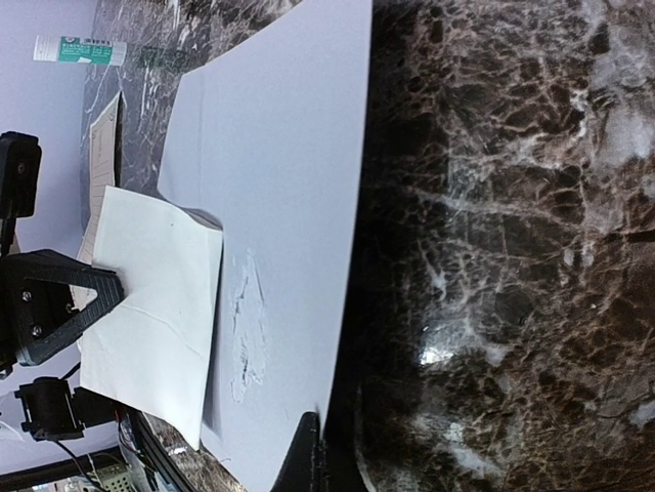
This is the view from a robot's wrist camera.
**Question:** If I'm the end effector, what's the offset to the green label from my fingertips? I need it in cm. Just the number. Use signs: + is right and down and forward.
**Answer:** [-21.4, -14.6, 21.4]

